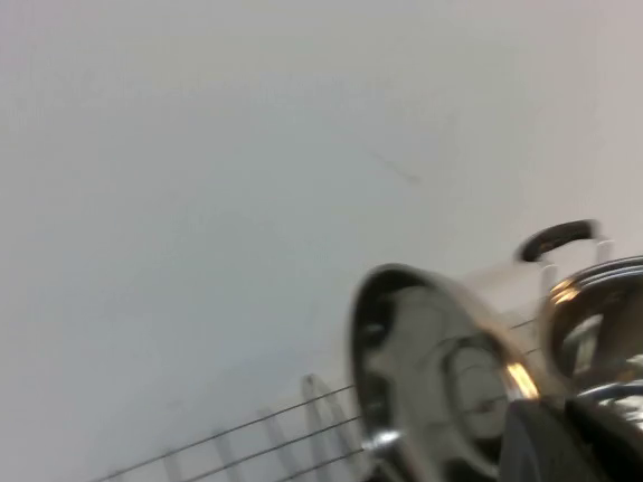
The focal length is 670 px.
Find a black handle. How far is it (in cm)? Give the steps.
Position in the image: (549, 239)
Endpoints: (516, 255), (596, 222)
Apparent size = √((596 - 516)² + (255 - 222)²) = 87 px
True size ≈ 7.8 cm
Depth = focal length × true size / apparent size = 670 × 7.8 / 87 = 60.1 cm
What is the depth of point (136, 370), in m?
0.567
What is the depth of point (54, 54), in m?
0.412
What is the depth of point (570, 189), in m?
0.618
